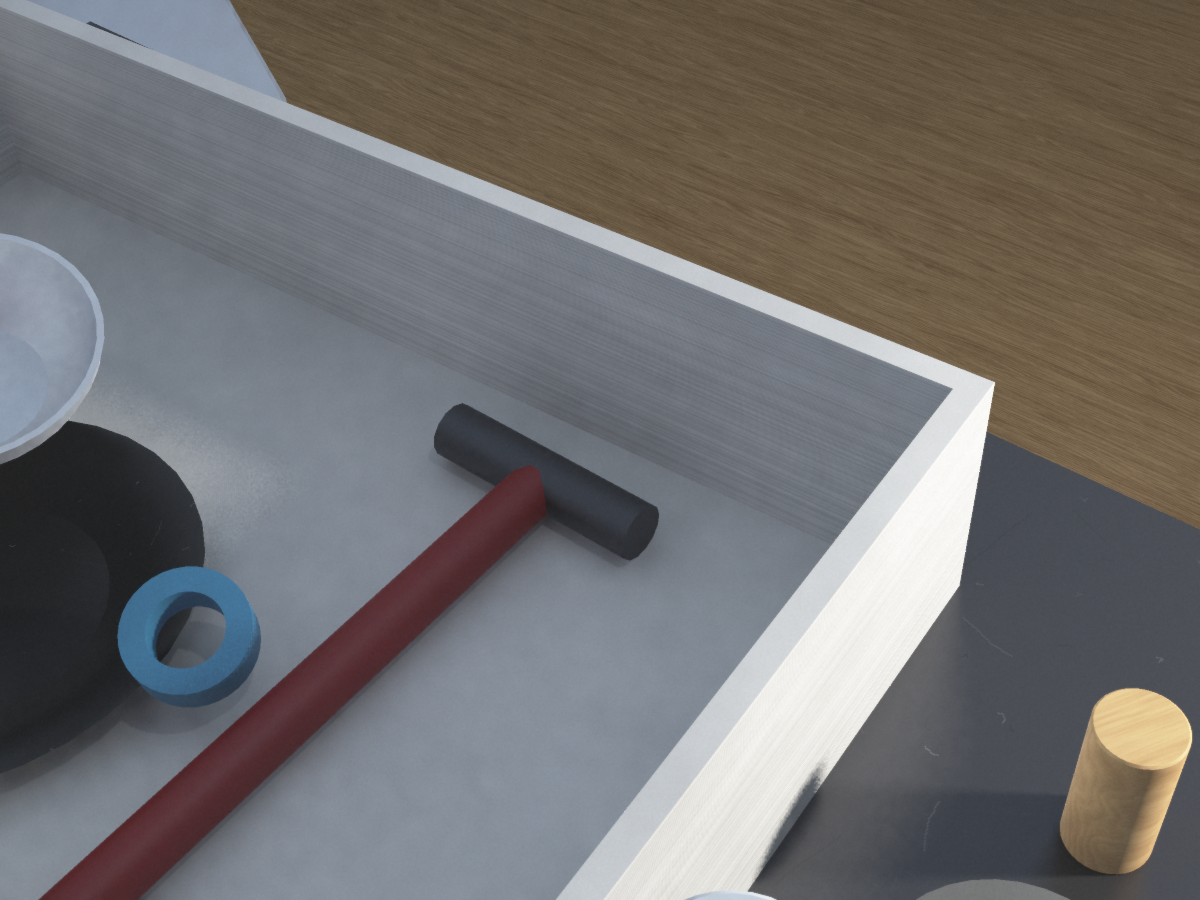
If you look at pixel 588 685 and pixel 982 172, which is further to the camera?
pixel 982 172

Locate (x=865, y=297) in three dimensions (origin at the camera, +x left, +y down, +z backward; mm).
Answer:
(-366, -210, -2261)

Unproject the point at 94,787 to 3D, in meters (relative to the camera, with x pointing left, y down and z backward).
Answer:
(0.201, 0.134, -0.652)

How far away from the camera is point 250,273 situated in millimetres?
872

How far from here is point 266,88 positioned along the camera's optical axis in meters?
1.854

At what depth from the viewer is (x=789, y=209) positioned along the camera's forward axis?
240.7cm

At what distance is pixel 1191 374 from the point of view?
2.126 m

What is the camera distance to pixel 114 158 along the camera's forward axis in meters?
0.882

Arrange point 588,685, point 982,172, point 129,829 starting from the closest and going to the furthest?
point 129,829 < point 588,685 < point 982,172

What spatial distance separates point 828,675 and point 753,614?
113mm

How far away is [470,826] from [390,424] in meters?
0.229

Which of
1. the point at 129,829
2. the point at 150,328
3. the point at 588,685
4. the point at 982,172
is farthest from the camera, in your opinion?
the point at 982,172

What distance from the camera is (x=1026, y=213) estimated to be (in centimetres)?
237.7

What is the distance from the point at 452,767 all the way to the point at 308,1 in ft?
8.061

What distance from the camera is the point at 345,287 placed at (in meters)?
0.827

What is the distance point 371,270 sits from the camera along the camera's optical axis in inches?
31.63

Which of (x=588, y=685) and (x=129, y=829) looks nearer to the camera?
(x=129, y=829)

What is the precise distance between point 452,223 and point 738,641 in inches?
8.95

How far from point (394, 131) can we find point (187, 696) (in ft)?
6.707

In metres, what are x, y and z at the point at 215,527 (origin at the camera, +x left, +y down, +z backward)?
(0.175, 0.035, -0.748)

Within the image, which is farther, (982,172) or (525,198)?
(982,172)

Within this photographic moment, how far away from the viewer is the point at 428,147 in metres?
2.557

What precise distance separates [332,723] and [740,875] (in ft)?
0.595
